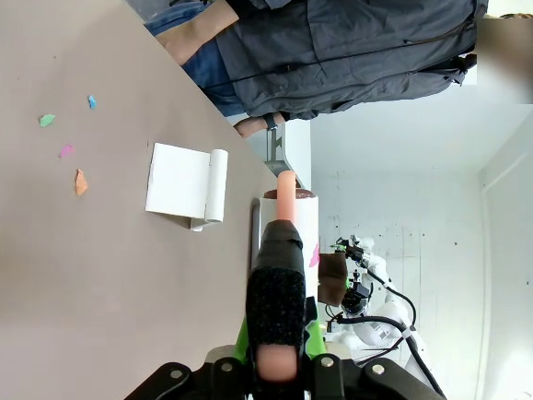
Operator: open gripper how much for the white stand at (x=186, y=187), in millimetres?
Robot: Around 109 mm, I'd say.
